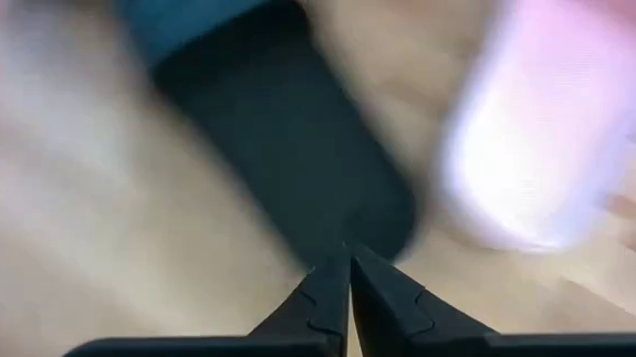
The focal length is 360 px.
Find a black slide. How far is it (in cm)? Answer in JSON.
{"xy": [292, 145], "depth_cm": 20.0}
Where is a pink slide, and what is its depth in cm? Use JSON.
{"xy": [545, 133], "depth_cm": 17.1}
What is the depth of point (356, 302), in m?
0.09
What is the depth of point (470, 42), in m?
0.21
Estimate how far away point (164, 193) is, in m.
0.20
